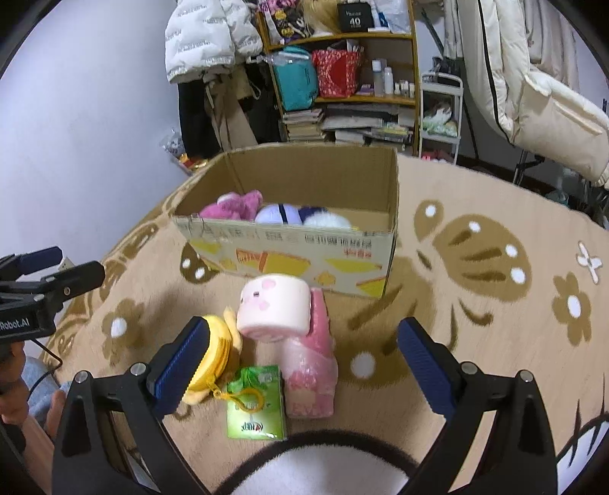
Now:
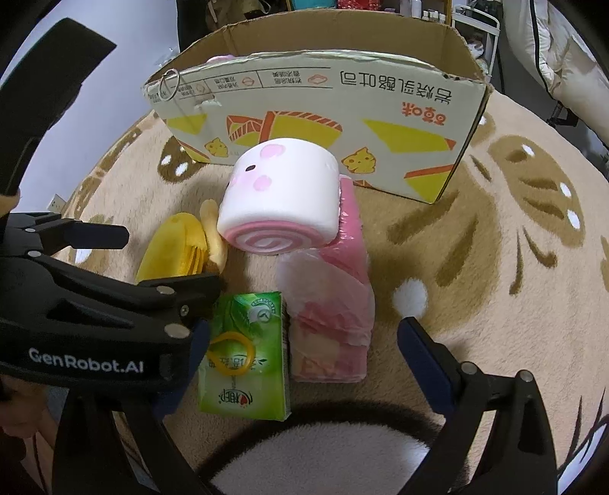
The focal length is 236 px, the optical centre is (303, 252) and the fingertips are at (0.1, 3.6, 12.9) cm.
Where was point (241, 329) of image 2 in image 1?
[254, 386]
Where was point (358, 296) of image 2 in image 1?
[324, 366]
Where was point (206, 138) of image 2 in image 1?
[221, 257]
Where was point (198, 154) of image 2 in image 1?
[213, 265]
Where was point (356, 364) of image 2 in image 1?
[326, 406]
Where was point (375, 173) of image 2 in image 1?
[336, 284]
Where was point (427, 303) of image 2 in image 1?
[375, 367]
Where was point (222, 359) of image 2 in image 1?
[243, 404]
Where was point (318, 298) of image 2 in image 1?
[300, 368]
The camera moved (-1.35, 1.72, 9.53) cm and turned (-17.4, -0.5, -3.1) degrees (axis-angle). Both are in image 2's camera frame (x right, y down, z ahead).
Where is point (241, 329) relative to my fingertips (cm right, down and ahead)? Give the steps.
Same point in image 1: (254, 386)
Lens distortion: too large to triangulate
Depth by eye ≈ 12.5 cm
Right of the camera ≈ -3.5 cm
Down from the camera ≈ 4.3 cm
From the fingertips = (right, down, depth) - fingertips = (-3.5, 4.3, 12.5) - (0.1, 3.6, 12.9) = (-3.6, 0.7, -0.4) cm
Would the fingertips close on that exact spot? maybe
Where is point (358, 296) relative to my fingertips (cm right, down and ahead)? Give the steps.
Same point in image 1: (324, 366)
Lens distortion: small
With the camera's turn undone = (324, 366) rotated by (17.4, 0.5, 3.1) degrees = (320, 288)
Disparity in x = 320 - 358 = -38 px
Pixels from centre = 320 - 303 = 17 px
Depth = (focal length * move right - pixels from centre * move ahead) / disparity = (236 * (-1.35) - 17 * 9.53) / (-38) = (-318.6 - 162.01) / (-38) = -480.61 / (-38) = 12.6 cm
Right of the camera = (x - centre x) * depth / focal length = (358 - 303) * 12.6 / 236 = 2.9 cm
Down from the camera = (y - centre y) * depth / focal length = (296 - 252) * 12.6 / 236 = 2.3 cm
From the fingertips = (right, down, depth) - fingertips = (2.9, 2.3, 12.6) - (0.1, 3.6, 12.9) = (2.8, -1.3, -0.3) cm
Would the fingertips close on that exact spot? maybe
